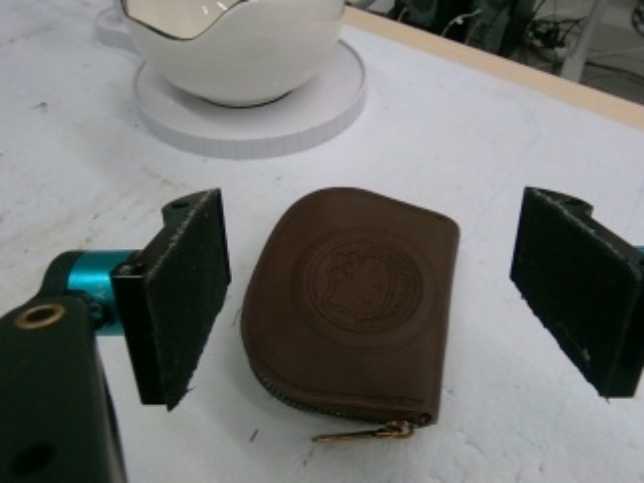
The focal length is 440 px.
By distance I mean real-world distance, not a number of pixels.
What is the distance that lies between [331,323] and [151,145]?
7.33 inches

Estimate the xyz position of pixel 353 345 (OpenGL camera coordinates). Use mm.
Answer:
(12, -39, -164)

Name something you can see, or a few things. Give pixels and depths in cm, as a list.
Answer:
- brown leather pouch [353,292]: 17.9 cm

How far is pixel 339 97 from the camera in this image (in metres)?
0.300

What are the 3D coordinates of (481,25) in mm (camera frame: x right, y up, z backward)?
(565, 765, -1519)

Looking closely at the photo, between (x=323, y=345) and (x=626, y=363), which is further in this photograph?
(x=323, y=345)

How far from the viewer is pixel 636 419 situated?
0.561 feet

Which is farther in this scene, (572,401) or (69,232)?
(69,232)

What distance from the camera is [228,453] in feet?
0.539

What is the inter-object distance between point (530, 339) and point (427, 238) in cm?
6.5

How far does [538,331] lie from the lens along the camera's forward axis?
0.197m

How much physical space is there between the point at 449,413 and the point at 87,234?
20.0 centimetres

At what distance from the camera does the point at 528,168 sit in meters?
0.271

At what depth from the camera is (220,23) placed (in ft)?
0.728

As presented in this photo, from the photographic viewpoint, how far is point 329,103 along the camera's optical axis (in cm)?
29.5

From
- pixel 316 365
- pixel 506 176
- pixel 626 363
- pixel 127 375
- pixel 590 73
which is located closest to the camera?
pixel 626 363

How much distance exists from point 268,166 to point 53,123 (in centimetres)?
15.5

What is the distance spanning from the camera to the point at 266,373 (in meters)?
0.160
